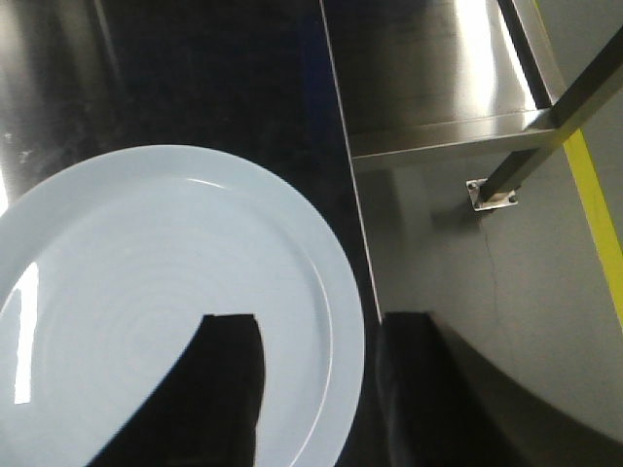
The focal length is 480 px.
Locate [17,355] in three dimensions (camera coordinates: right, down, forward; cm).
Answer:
(-13.0, 6.1, 21.8)

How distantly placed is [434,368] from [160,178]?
0.19 meters

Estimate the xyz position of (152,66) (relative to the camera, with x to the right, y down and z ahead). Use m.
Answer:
(-0.090, -0.088, 0.280)

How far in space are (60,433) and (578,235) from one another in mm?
1146

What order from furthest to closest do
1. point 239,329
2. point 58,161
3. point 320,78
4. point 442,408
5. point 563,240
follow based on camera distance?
1. point 563,240
2. point 320,78
3. point 58,161
4. point 239,329
5. point 442,408

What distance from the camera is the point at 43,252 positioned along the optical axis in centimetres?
23.4

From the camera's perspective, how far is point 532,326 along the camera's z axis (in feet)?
3.38

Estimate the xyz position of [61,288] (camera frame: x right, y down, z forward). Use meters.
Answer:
(-0.116, 0.033, 0.230)

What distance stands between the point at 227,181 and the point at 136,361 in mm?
94

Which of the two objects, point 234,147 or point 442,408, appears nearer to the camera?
point 442,408

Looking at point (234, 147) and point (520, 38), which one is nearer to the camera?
point (234, 147)

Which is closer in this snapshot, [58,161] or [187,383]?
[187,383]

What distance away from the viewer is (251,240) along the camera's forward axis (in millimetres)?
241

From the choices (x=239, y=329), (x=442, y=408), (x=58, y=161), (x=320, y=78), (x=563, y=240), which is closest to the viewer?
(x=442, y=408)

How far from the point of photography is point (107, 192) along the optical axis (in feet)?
0.79

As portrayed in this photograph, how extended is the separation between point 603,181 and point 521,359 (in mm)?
485

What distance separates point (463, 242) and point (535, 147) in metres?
0.35

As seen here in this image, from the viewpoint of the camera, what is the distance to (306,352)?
22.4cm

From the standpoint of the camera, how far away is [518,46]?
0.81m

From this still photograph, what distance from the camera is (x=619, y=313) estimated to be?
1.04 metres

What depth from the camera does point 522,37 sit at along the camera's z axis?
31.40 inches

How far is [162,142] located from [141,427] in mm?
207

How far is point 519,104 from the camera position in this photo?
763 millimetres
